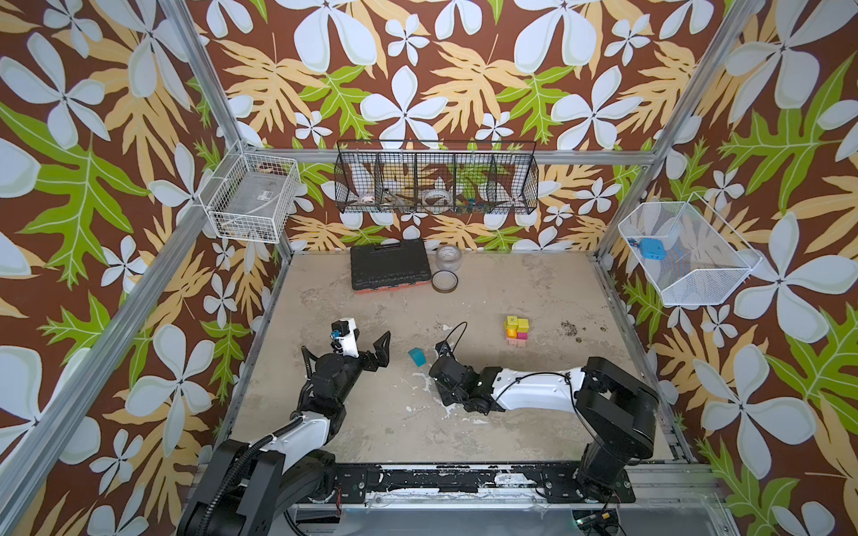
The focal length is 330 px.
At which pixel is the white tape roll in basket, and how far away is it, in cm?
(435, 197), 100.8 cm
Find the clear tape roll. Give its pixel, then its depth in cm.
(448, 257), 121.2 cm
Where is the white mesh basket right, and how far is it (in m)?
(692, 255), 0.831 m
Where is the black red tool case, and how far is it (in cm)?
(381, 266), 113.0 cm
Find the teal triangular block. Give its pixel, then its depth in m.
(418, 356), 0.960 m
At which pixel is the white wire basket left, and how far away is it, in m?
(249, 198), 0.866 m
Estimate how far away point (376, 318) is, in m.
1.046
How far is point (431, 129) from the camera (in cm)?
89.9
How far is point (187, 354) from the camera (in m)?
0.745
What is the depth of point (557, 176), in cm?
101.6
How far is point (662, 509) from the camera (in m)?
0.724
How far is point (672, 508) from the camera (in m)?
0.730
